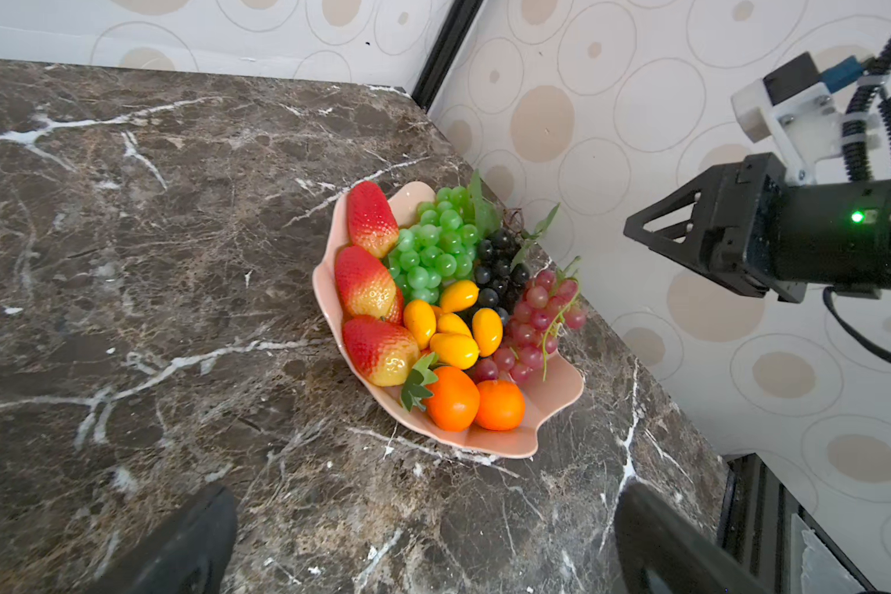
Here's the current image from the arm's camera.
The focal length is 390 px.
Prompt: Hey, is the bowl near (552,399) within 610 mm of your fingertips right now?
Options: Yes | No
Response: Yes

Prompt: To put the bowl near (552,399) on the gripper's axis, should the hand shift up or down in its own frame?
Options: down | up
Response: down

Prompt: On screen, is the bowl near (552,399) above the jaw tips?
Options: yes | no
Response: yes

